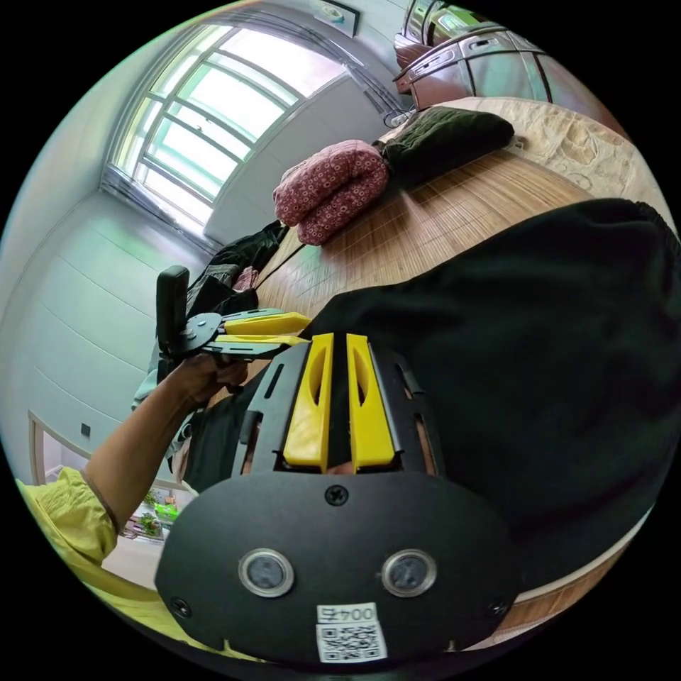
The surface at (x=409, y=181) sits 35.8 cm from the camera.
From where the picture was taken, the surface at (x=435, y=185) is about 31.9 cm away.
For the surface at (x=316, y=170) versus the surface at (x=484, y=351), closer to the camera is the surface at (x=484, y=351).
